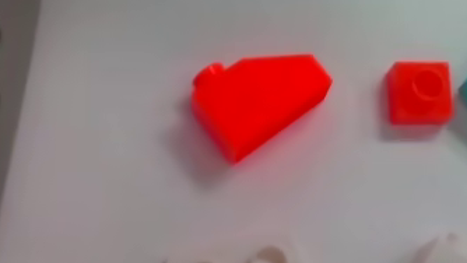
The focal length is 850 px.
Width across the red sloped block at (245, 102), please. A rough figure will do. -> 0.02 m
